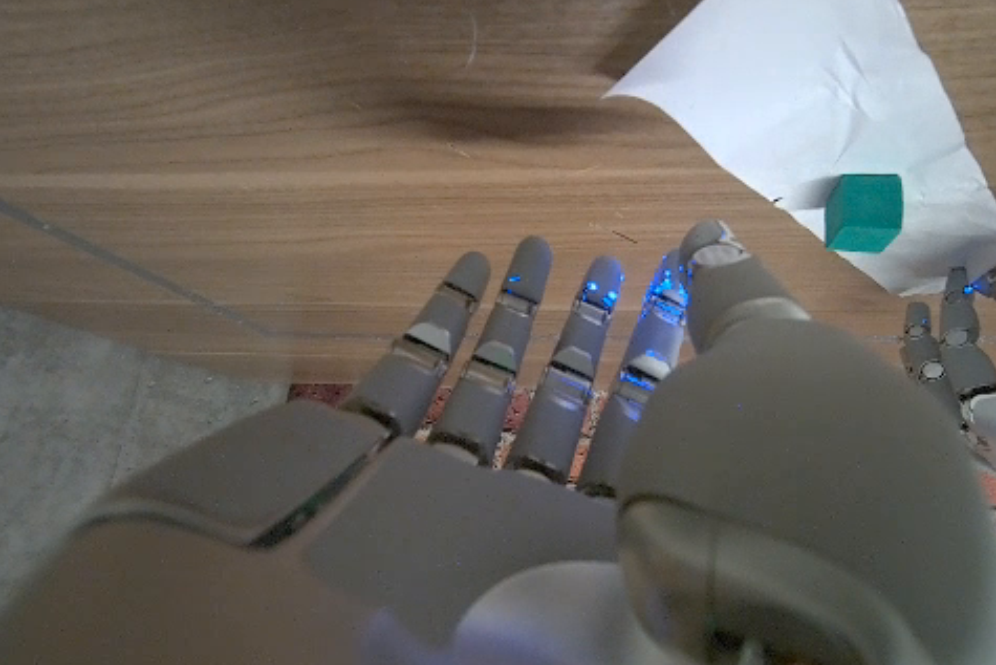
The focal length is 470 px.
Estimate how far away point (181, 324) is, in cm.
49.8
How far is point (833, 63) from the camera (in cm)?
17.3
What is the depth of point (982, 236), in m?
0.27
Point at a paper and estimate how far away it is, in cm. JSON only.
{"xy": [814, 93], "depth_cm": 18.5}
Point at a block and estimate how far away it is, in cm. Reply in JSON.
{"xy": [860, 208], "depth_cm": 22.5}
